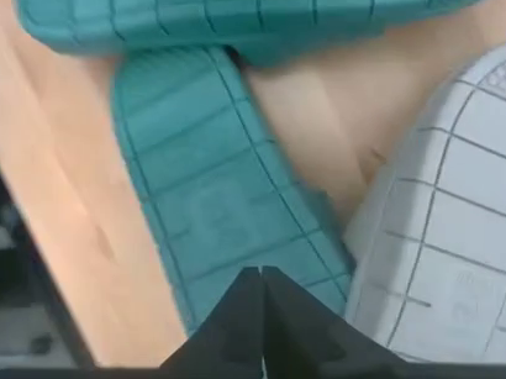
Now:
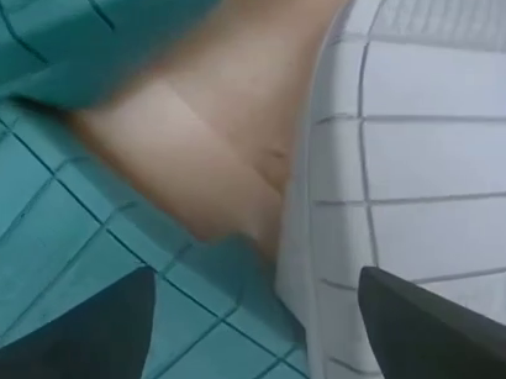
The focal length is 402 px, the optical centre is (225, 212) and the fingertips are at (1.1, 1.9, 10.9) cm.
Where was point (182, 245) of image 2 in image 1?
[295, 180]
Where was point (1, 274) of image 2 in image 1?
[173, 154]
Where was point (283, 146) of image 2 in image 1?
[383, 149]
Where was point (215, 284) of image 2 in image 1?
[310, 210]
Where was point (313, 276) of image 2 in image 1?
[378, 226]
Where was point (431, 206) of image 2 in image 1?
[476, 210]
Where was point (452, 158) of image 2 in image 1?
out of view
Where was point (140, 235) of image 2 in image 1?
[275, 160]
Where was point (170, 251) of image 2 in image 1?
[289, 179]
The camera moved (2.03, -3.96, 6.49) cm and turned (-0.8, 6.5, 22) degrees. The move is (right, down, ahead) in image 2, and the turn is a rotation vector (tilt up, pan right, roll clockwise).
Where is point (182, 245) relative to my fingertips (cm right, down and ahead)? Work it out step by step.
Match in image 1: (295, 180)
Lens distortion: small
With the camera's turn undone = (295, 180) rotated by (0.8, -6.5, -22) degrees = (232, 160)
Shift in y = 160 − 245 = -85 px
Pixels from centre = 160 − 212 = -52 px
Depth = (focal length × move down − pixels from centre × move ahead) ÷ shift = (402 × (-3.96) − (-52) × 6.49) ÷ (-85) = (-1591.92 − (-337.48)) ÷ (-85) = -1254.44 ÷ (-85) = 14.8 cm
Right of the camera = (x − centre x) × depth ÷ focal length = (182 − 225) × 14.8 ÷ 402 = -1.6 cm
Down from the camera = (y − centre y) × depth ÷ focal length = (245 − 212) × 14.8 ÷ 402 = 1.2 cm
Offset = (right, down, depth) − fingertips = (-1.6, 1.2, 14.8) − (1.1, 1.9, 10.9) = (-2.7, -0.7, 3.9) cm
Is that point where the fingertips would close? no
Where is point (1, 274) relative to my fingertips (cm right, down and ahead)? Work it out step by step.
Match in image 1: (173, 154)
Lens distortion: small
With the camera's turn undone = (173, 154) rotated by (0.8, -6.5, -22) degrees = (107, 180)
Shift in x = 107 − 1 = 106 px
Pixels from centre = 107 − 225 = -118 px
Depth = (focal length × move right − pixels from centre × move ahead) ÷ shift = (402 × 2.03 − (-118) × 6.49) ÷ 106 = (816.06 − (-765.82)) ÷ 106 = 1581.88 ÷ 106 = 14.9 cm
Right of the camera = (x − centre x) × depth ÷ focal length = (1 − 225) × 14.9 ÷ 402 = -8.3 cm
Down from the camera = (y − centre y) × depth ÷ focal length = (274 − 212) × 14.9 ÷ 402 = 2.3 cm
Offset = (right, down, depth) − fingertips = (-8.3, 2.3, 14.9) − (1.1, 1.9, 10.9) = (-9.4, 0.4, 4.0) cm
Is that point where the fingertips would close? no
